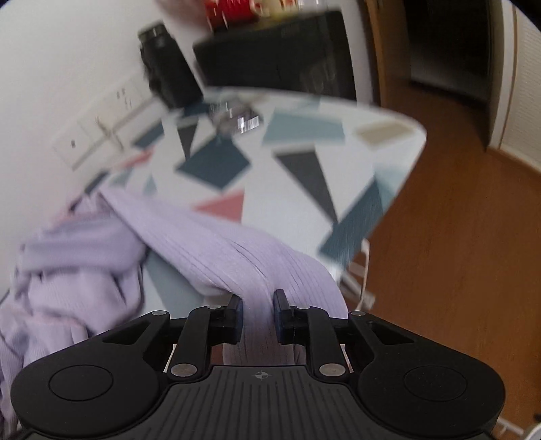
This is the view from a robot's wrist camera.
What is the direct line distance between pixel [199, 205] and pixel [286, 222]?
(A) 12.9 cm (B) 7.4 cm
(A)
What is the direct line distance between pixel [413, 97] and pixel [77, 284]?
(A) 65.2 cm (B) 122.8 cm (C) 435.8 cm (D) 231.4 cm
(D)
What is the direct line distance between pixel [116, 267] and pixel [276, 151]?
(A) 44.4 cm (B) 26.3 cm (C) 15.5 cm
(B)
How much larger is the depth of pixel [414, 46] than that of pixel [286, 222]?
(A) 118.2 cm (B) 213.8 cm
(A)
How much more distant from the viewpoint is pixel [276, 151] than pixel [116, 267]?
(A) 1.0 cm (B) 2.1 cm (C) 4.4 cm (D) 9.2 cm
(D)
